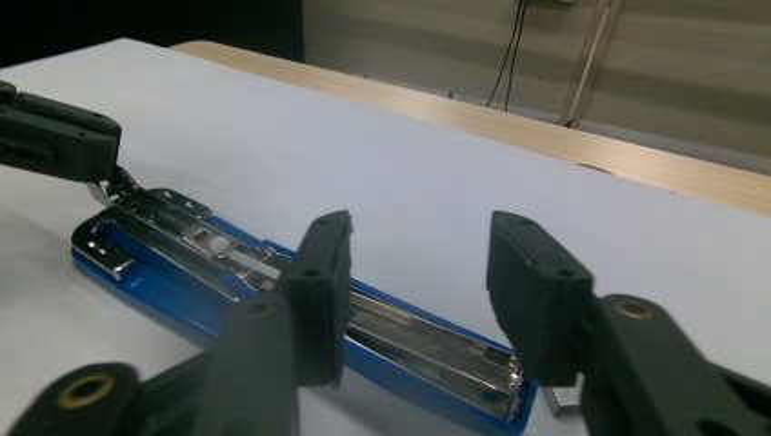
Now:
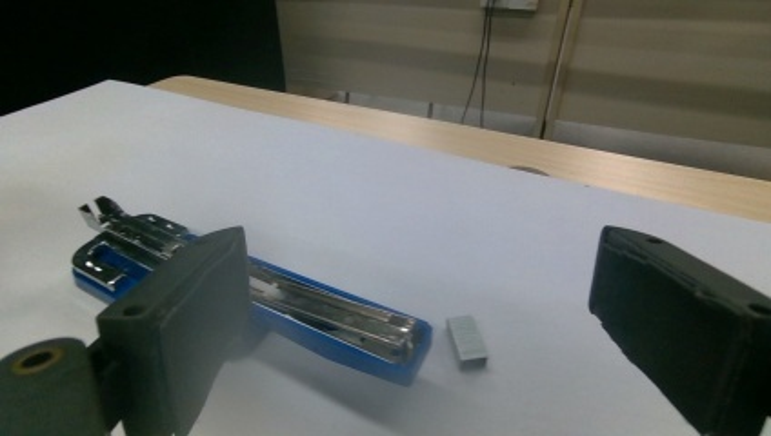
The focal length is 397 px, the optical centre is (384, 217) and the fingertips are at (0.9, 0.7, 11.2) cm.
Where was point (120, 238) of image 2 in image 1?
[131, 216]
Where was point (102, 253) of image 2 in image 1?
[108, 232]
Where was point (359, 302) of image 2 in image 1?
[441, 325]
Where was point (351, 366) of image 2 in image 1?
[427, 408]
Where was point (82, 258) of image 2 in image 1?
[84, 236]
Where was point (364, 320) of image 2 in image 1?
[451, 351]
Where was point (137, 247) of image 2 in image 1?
[150, 229]
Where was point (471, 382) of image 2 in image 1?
[569, 434]
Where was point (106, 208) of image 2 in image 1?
[115, 177]
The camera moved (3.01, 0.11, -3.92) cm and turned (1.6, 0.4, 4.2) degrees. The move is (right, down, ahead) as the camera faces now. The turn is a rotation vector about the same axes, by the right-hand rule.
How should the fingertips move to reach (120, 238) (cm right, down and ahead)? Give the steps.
Same point in image 1: (131, 216)
Lens distortion: small
With the camera's turn undone = (131, 216) rotated by (-1.6, -0.4, -4.2) degrees = (128, 246)
Shift in x = 128 − 120 = 8 px, too small to triangulate
Depth by eye ≈ 21.5 cm
Right of the camera ≈ -14.5 cm
Down from the camera ≈ 1.2 cm
From the fingertips = (right, down, depth) − fingertips = (-14.5, 1.2, 21.5) − (0.9, 0.7, 11.2) = (-15.4, 0.5, 10.3) cm
Between the fingers? no
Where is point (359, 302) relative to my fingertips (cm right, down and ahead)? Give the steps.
Same point in image 1: (441, 325)
Lens distortion: small
With the camera's turn undone = (441, 325) rotated by (-1.6, -0.4, -4.2) degrees = (447, 332)
Shift in x = 447 − 359 = 88 px
Pixels from centre = 447 − 384 = 63 px
Depth = (focal length × move right − pixels from centre × move ahead) ÷ shift = (397 × 3.01 − 63 × (-3.92)) ÷ 88 = (1194.97 − (-246.96)) ÷ 88 = 1441.93 ÷ 88 = 16.4 cm
Right of the camera = (x − centre x) × depth ÷ focal length = (359 − 384) × 16.4 ÷ 397 = -1.0 cm
Down from the camera = (y − centre y) × depth ÷ focal length = (302 − 217) × 16.4 ÷ 397 = 3.5 cm
From the fingertips = (right, down, depth) − fingertips = (-1.0, 3.5, 16.4) − (0.9, 0.7, 11.2) = (-1.9, 2.8, 5.2) cm
Between the fingers? no
